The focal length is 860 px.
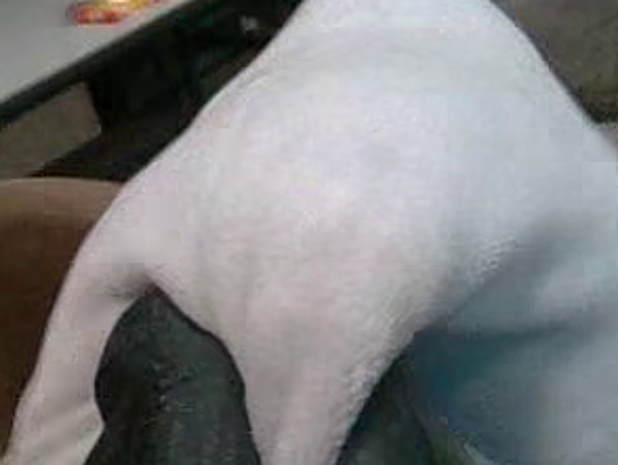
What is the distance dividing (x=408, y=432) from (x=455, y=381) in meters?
0.028

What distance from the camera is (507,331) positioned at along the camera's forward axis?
8.9 cm

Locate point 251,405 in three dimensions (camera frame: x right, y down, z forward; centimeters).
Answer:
(-0.5, 1.4, 6.8)

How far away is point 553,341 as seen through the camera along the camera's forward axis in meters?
0.094

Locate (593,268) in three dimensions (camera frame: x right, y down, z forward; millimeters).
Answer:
(29, 4, 93)

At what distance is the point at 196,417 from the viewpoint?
0.065 meters

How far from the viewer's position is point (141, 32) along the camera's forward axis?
96.3cm

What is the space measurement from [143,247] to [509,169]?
0.121 ft

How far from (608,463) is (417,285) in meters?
0.046

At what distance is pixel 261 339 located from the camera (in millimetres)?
69

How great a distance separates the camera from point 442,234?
71 millimetres

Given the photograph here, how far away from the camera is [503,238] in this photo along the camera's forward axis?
8.0cm

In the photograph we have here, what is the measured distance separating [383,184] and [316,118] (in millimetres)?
12

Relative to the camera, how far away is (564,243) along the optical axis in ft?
0.292

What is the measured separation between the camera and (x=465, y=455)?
0.226ft

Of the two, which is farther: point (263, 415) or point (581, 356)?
point (581, 356)

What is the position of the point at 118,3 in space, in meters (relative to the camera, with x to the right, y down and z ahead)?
(-0.235, -0.282, 1.044)

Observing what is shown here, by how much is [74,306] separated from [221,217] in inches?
1.77
